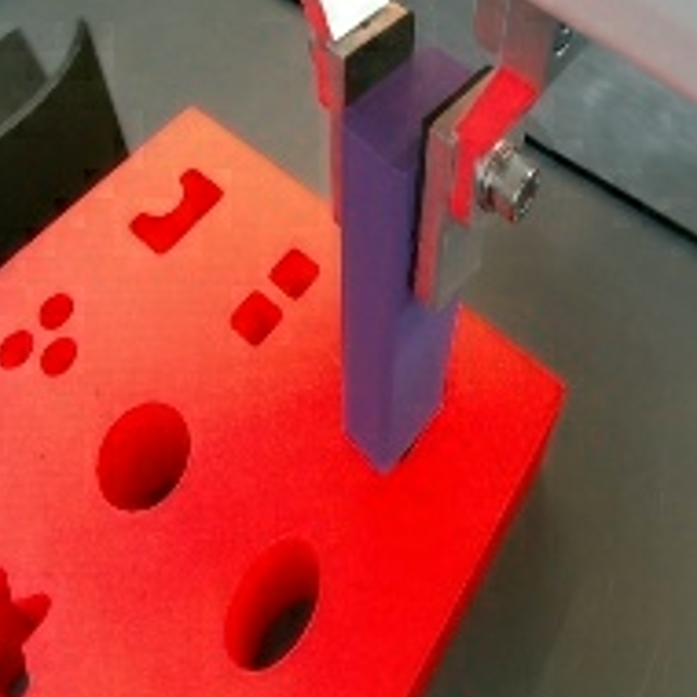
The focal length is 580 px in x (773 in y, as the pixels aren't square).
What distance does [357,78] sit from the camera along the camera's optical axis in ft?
0.427

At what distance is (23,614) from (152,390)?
0.073 metres

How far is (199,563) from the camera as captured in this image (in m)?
0.200

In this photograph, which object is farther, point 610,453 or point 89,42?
point 89,42

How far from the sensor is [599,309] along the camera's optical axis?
0.305 meters

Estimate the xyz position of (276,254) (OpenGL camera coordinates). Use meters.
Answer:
(-0.033, 0.032, -0.265)

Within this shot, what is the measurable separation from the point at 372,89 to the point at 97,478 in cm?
15.4

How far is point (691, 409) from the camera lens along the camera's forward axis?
276 mm

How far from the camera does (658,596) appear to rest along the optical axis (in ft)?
0.775

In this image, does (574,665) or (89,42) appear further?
(89,42)

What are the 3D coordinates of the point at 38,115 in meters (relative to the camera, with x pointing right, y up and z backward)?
(-0.167, 0.094, -0.312)

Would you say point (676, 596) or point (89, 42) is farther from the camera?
point (89, 42)

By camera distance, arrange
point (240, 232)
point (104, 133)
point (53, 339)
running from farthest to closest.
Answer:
point (104, 133) > point (240, 232) > point (53, 339)

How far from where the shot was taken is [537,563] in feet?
0.804

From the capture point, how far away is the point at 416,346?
0.170 m

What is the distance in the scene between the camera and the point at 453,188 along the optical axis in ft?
0.384

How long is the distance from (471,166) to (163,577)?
5.92 inches

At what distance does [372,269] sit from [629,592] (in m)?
0.172

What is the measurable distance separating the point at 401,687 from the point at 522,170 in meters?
0.129

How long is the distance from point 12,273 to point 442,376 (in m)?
0.201

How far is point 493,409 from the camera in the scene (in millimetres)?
224

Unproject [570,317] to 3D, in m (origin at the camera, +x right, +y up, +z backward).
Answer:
(0.119, 0.013, -0.304)

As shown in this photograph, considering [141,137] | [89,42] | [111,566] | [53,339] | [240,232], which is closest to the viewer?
[111,566]
